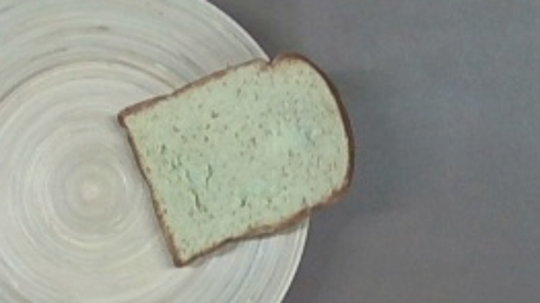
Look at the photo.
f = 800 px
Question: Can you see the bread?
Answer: Yep.

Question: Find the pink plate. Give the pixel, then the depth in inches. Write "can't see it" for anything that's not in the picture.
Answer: can't see it

